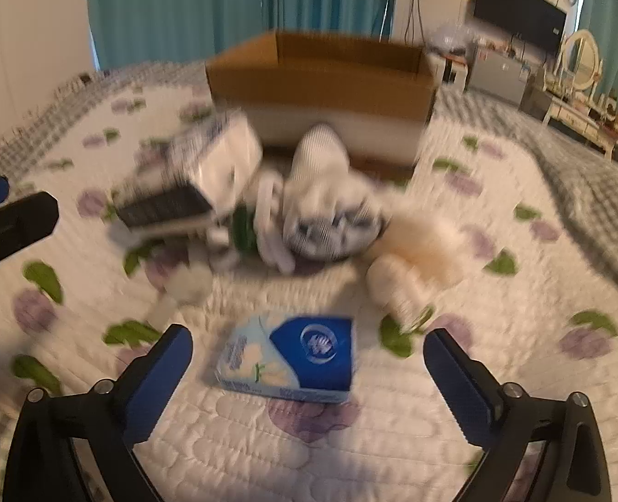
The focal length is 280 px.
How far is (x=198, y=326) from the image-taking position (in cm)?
16.7

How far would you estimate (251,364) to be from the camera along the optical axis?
0.435 ft

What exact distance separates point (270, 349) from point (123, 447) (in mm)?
97

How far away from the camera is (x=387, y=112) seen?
21.2cm

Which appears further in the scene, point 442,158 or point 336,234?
point 442,158

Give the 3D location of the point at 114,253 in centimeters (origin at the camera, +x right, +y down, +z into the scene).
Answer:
(-16.9, 0.2, 20.4)

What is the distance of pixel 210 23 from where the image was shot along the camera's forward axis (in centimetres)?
97.2

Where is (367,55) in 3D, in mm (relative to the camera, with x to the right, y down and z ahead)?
(80, -263, 311)

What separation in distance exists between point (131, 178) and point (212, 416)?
18.0 cm

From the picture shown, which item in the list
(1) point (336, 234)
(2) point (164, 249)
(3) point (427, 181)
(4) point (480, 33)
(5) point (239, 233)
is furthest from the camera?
(4) point (480, 33)

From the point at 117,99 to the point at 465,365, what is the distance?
0.581m

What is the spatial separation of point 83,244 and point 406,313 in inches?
10.75

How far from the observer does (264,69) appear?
21.0 cm

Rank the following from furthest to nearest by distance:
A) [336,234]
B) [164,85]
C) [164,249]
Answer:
[164,85], [164,249], [336,234]

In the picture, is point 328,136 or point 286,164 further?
point 286,164

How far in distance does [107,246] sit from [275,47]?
0.334 m

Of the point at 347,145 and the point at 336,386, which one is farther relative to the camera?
the point at 347,145

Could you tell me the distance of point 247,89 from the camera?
22.8cm

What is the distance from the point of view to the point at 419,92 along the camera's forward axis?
0.190m

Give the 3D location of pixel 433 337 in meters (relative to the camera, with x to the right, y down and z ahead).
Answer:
(0.048, 0.034, 0.099)

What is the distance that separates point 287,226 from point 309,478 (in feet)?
0.464

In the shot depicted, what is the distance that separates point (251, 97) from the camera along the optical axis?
0.770 feet

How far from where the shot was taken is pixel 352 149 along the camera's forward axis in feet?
0.832
